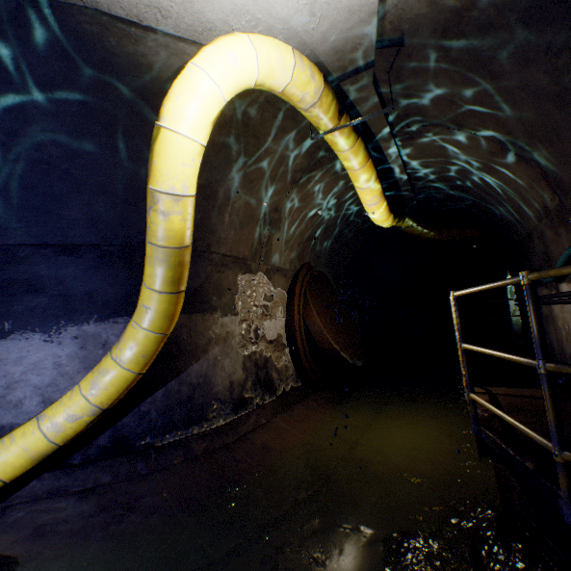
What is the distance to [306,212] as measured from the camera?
20.8 ft

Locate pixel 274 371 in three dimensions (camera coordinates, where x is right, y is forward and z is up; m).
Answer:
(-0.20, 5.90, -1.64)

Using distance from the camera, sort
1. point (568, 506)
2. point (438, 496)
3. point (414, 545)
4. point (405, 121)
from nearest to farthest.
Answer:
point (568, 506), point (414, 545), point (438, 496), point (405, 121)

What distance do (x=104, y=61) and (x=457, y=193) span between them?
6473 mm

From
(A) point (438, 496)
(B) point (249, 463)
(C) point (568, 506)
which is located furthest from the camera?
(B) point (249, 463)

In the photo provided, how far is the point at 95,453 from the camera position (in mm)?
3571

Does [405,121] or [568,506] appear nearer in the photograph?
[568,506]

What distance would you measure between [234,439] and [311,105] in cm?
446

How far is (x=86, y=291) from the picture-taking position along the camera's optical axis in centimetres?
373

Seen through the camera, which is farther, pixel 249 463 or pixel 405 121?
pixel 405 121

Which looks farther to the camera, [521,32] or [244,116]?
[244,116]

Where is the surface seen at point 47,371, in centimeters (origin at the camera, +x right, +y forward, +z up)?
(-272, 353, -98)

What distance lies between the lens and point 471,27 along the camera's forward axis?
8.99 feet

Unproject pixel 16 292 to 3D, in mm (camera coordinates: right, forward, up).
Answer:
(-3069, 3534, -74)

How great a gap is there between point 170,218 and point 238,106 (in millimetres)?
1892

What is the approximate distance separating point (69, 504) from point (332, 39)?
535 cm

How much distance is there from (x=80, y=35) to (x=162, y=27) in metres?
0.74

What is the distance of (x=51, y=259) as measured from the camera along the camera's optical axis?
3.63m

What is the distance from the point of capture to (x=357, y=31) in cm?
291

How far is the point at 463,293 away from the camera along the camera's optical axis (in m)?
2.76

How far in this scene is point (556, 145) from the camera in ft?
10.3

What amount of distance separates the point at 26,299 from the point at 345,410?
5.64 meters

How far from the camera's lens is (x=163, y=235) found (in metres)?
2.82
